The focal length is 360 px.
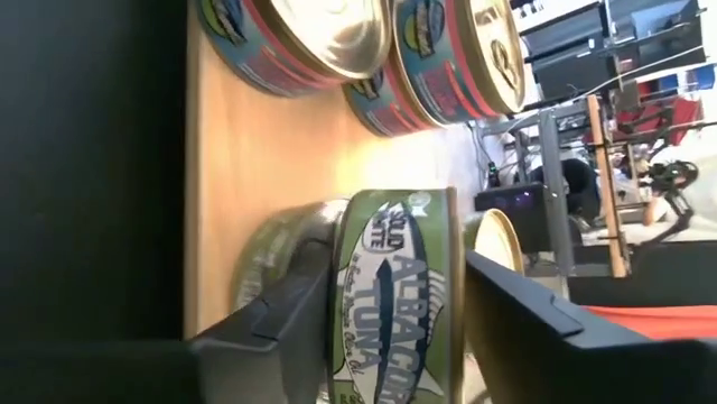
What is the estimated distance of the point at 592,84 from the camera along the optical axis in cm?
290.6

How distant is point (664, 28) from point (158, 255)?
3.705 metres

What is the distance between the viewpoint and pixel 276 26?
0.431 feet

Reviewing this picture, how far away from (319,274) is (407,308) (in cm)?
2.2

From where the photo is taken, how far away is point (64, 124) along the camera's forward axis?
145 mm

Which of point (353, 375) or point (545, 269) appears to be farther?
point (545, 269)

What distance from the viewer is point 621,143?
108.78 inches

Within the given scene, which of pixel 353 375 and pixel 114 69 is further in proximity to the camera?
pixel 114 69

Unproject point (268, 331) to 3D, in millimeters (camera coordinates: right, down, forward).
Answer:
(-16, 21, 61)

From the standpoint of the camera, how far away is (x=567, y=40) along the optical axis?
318.6 centimetres

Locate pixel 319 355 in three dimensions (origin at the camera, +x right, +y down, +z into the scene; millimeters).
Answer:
(-11, 35, 84)

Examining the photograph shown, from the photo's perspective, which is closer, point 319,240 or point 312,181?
point 319,240

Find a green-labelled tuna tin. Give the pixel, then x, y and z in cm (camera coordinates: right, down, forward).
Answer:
(392,292), at (0.6, 2.1, 8.7)

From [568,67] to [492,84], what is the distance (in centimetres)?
344.6

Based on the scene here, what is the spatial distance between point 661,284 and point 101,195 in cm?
455.3

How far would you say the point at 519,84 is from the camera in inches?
8.58

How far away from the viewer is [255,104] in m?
0.167

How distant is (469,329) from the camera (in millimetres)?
94
